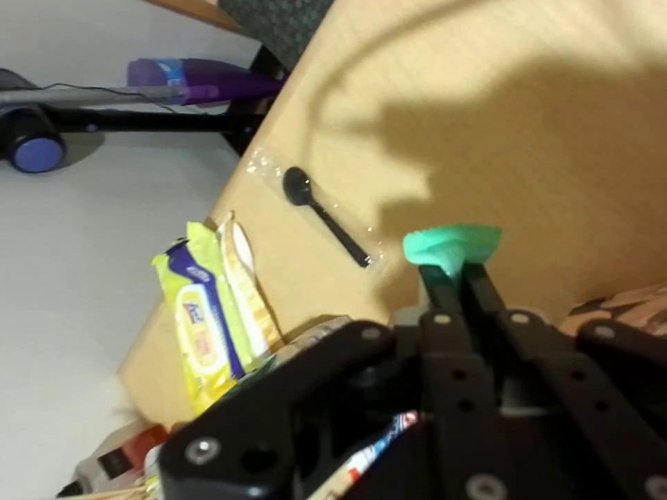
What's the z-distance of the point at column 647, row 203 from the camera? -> 36.7 cm, roughly.
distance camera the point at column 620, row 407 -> The point at column 620, row 407 sits about 8.6 cm away.
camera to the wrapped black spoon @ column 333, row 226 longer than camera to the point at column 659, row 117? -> Yes.
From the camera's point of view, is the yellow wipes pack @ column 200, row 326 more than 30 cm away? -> Yes.
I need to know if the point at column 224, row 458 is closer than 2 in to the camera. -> No.
